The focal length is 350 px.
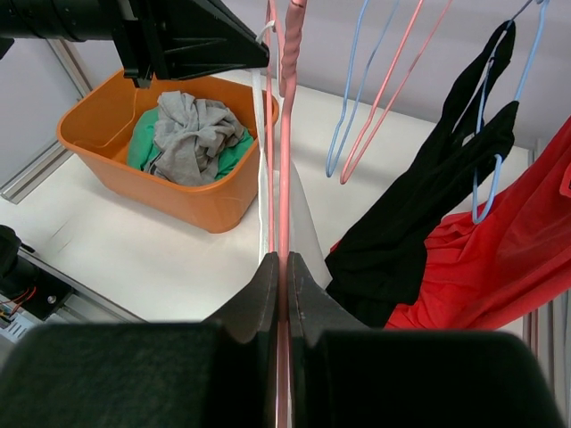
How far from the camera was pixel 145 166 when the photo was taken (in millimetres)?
684

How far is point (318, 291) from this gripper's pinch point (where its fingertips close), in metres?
0.05

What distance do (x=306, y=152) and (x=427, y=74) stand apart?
1.076 feet

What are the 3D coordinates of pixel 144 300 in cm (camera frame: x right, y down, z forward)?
(-25.3, 14.5, 61.5)

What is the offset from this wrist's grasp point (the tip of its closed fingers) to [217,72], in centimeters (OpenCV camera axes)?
(-5.4, -13.3, 12.5)

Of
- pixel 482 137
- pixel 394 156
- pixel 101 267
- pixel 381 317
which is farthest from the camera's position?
pixel 394 156

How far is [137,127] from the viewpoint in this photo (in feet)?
2.48

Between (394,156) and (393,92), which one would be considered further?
(393,92)

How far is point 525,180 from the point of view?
0.56 meters

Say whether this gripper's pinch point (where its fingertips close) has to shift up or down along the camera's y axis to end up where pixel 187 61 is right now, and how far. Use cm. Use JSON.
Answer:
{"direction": "up", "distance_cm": 13.8}

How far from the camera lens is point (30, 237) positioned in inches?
27.65

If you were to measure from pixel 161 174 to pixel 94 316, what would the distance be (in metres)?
0.28

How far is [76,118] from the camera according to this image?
0.67 metres

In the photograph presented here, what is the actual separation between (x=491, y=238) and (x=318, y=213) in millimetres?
311

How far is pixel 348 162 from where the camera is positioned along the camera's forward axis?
0.77m

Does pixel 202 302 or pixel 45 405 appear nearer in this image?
pixel 45 405

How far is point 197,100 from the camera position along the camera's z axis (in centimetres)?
71.5

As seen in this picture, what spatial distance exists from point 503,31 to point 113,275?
727mm

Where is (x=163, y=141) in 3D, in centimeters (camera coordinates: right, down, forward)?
(-23.6, -14.9, 66.8)

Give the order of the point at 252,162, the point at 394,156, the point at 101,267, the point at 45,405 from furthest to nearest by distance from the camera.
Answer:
the point at 394,156, the point at 101,267, the point at 252,162, the point at 45,405

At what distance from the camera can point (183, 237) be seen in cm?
68.7

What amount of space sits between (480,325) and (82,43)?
1.02 meters

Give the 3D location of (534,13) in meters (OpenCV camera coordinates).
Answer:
(0.445, -0.368, 0.620)

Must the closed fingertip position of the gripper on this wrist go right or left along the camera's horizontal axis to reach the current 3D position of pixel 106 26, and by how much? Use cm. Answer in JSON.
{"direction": "left", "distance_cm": 12.0}

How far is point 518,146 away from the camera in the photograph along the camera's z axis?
0.80m

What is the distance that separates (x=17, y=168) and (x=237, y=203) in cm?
60.7
